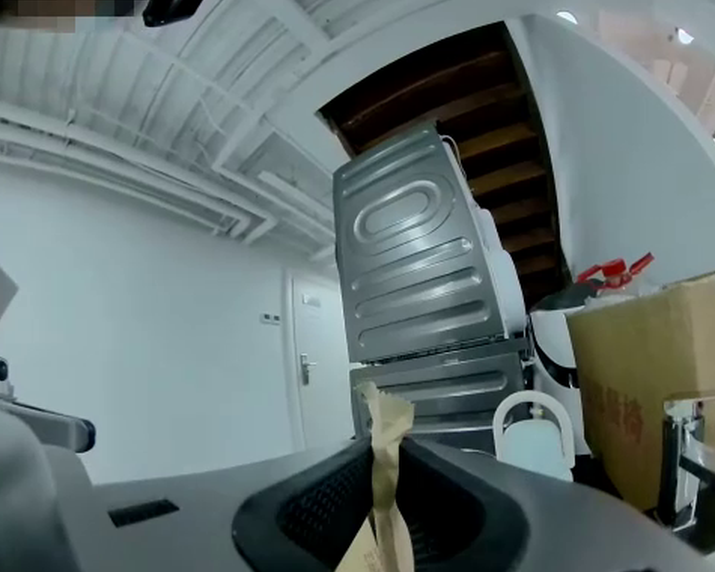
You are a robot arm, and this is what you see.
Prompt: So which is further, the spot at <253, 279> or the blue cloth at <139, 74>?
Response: I don't see any blue cloth in this image.

Prompt: Point to a white container, then give the depth in millimeters.
Response: <532, 437>, 158mm

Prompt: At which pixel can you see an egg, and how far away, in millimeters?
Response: I can't spot any egg.

Prompt: Depth-wise, which is further back, the spot at <401, 214> or the spot at <205, 428>?
Response: Seen from the camera, of the spot at <401, 214> and the spot at <205, 428> the further one is the spot at <205, 428>.

